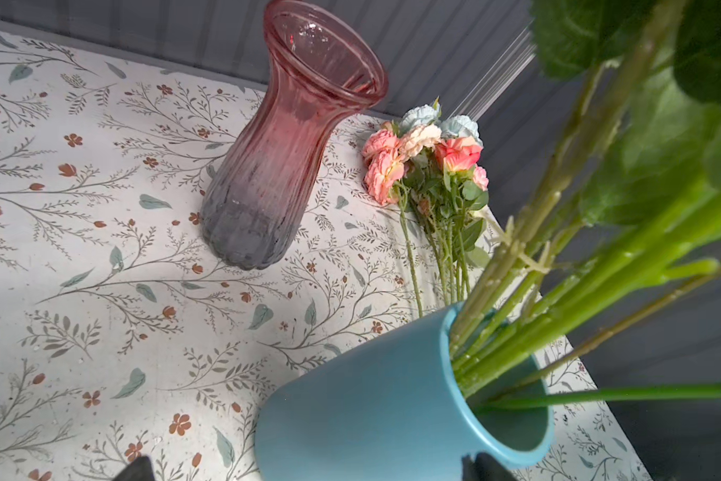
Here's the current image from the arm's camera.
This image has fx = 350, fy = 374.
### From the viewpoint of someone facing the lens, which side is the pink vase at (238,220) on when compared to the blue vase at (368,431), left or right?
right

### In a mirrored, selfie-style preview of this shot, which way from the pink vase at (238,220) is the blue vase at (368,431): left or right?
left

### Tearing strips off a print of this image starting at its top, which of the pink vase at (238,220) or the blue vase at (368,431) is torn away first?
the pink vase

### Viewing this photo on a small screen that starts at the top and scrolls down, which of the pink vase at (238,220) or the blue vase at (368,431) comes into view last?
the blue vase

